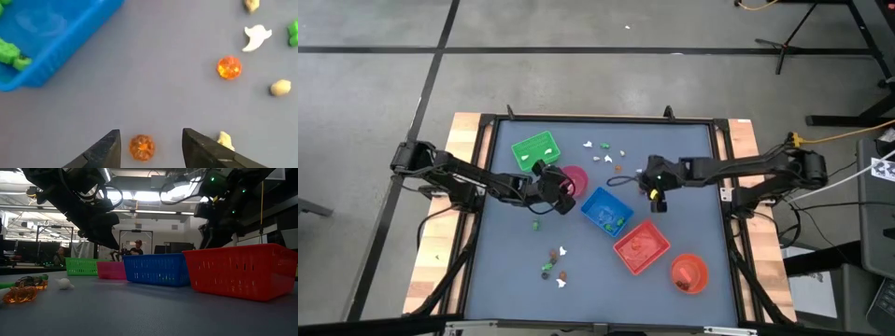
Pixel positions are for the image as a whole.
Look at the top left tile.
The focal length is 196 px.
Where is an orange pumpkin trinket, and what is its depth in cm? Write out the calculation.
Position in the image: (142, 147)
Endpoints: (141, 134), (141, 161)
Size in the image = 161 - 134 = 27 px
Real size ≈ 2.2 cm
Depth = focal length * real size / size in the image = 196 * 2.2 / 27 = 16.0 cm
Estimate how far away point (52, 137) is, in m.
0.17
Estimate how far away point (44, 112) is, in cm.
16.7
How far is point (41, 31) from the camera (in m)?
0.18
